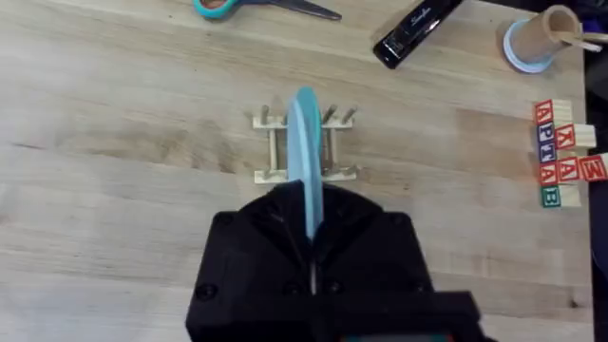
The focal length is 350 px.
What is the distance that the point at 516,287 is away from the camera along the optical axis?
46.0 cm

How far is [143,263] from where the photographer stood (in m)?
0.394

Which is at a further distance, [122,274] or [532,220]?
[532,220]

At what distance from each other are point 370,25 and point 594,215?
86.8cm

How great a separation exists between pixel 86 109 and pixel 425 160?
430 mm

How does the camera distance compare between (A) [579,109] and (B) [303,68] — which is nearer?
(B) [303,68]

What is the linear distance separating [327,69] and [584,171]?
0.348 metres

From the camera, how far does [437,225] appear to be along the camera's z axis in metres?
0.457

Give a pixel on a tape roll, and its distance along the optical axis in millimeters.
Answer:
[527,67], 509 millimeters

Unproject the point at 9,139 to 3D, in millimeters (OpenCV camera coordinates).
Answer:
(-339, -31, 394)

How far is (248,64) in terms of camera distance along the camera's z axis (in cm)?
45.5

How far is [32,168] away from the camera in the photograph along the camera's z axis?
393 millimetres

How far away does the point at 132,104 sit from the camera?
42.3 centimetres

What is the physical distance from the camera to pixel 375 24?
49.6 cm

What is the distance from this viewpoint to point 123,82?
425mm

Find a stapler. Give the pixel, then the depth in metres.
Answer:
(417, 28), 0.438 metres

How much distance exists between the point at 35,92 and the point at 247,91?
0.246 meters

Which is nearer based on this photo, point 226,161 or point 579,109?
point 226,161

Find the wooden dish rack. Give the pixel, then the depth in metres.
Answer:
[271, 143], 0.430 metres

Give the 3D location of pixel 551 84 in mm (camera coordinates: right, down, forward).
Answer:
(369, -125, 526)
